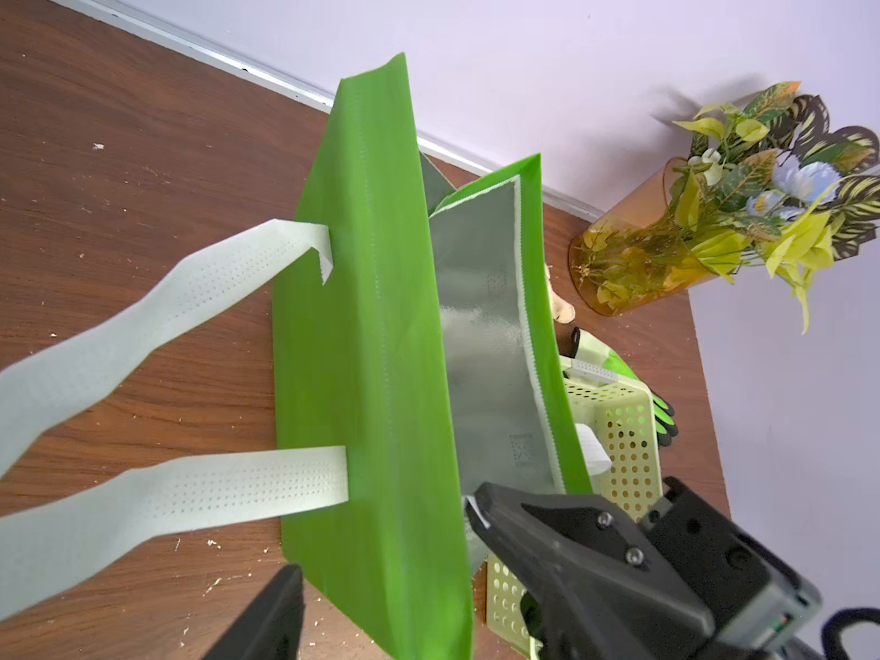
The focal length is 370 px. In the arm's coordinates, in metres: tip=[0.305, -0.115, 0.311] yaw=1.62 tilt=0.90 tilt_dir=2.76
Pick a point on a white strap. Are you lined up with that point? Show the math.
White strap: pixel (239, 490)
Going straight down, the gripper lands at: (273, 513)
Gap right in the image ≈ -0.041 m
Gap up in the image ≈ 0.018 m
Image right, in the arm's axes = (cos(yaw), sin(yaw)) = (cos(1.62), sin(1.62)) = (-0.049, 0.999)
Image up, in the arm's axes = (-sin(yaw), cos(yaw)) = (-0.999, -0.049)
Move = gap right × image right + gap up × image up = -0.041 × (-0.049, 0.999) + 0.018 × (-0.999, -0.049) = (-0.016, -0.042) m
Target = tip + move = (0.305, -0.115) + (-0.016, -0.042) = (0.289, -0.157) m
Distance to move = √((-0.016)² + (-0.042)²) = 0.045 m
Lined up (within 0.02 m)? 0.045 ≥ 0.02, so no
